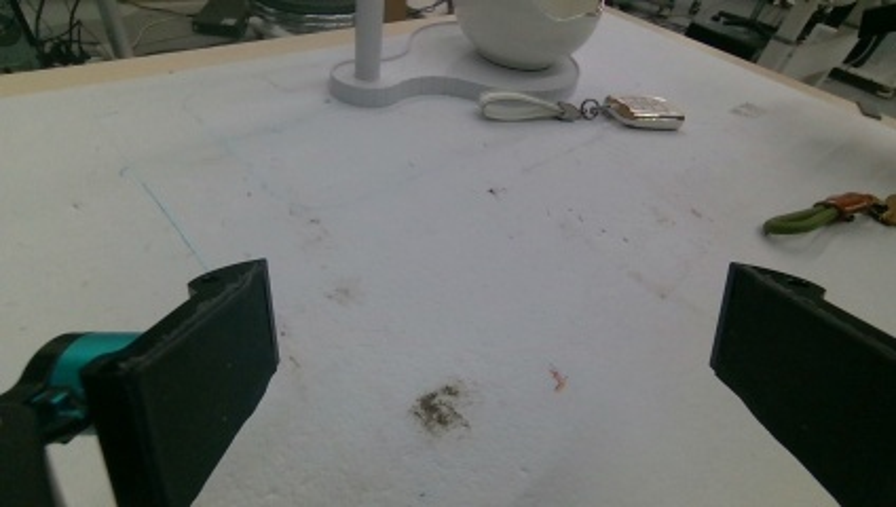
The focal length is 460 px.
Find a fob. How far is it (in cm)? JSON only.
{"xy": [643, 110], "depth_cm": 39.8}
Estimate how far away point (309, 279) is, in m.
0.227
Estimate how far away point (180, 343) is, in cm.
6.1
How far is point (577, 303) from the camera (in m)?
0.242
